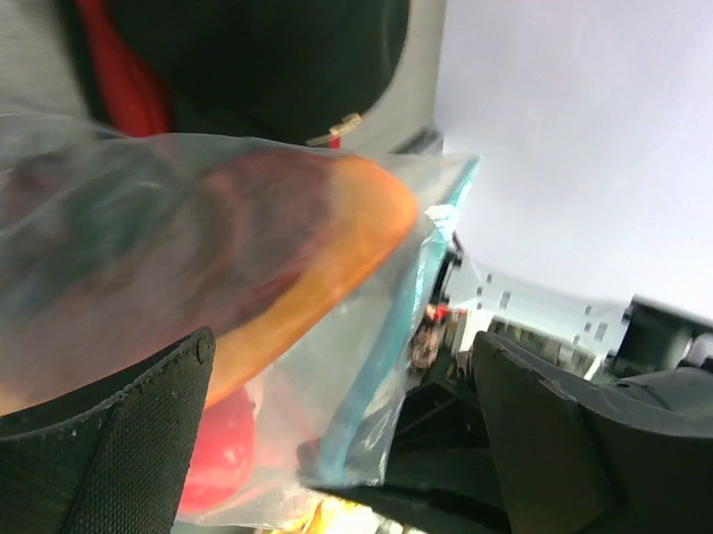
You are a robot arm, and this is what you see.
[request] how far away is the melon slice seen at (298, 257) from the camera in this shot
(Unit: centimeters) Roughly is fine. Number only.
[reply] 18
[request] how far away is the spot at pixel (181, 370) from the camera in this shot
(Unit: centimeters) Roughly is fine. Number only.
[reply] 12
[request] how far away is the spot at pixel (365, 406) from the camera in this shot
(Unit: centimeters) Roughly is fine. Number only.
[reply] 18
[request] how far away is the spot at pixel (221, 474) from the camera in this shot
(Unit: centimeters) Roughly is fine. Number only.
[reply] 21
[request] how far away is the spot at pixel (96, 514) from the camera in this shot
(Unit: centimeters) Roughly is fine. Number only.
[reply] 8
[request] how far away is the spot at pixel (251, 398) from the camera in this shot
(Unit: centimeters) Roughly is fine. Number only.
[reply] 20
